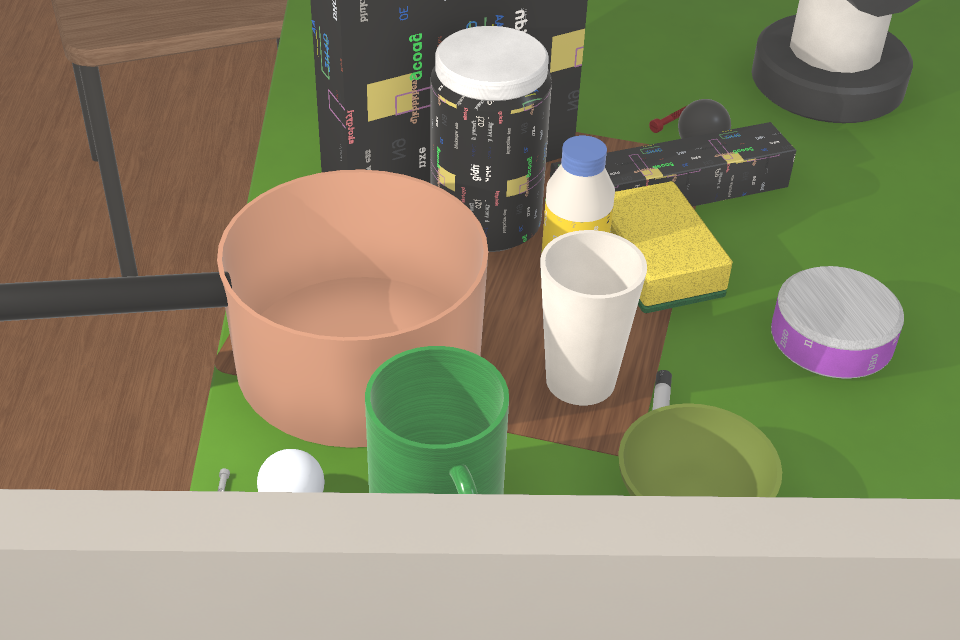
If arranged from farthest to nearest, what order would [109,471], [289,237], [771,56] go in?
[109,471] > [771,56] > [289,237]

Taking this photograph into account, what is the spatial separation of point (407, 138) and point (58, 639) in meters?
0.662

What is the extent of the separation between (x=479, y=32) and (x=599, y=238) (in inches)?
7.56

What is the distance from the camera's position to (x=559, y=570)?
345mm

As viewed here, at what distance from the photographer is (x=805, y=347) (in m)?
0.885

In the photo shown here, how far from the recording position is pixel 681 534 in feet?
1.136

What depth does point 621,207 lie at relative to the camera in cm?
97.3

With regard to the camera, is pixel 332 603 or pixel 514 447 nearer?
pixel 332 603

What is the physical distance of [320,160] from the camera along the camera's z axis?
3.497 ft

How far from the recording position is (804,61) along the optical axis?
113.3 centimetres

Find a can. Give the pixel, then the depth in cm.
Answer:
(837, 322), 88.5 cm

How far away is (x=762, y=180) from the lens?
1039 millimetres

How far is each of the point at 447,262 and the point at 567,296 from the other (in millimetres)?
138

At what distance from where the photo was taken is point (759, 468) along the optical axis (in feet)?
2.659

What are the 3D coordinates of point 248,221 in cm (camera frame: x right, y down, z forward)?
(-15.2, -6.5, 86.6)

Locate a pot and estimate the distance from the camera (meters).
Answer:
(317,284), 0.945 meters

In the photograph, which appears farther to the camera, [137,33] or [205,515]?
[137,33]

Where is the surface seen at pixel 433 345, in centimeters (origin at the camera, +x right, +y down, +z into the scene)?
(-2.8, 1.5, 79.8)

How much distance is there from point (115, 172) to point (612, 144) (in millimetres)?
1261
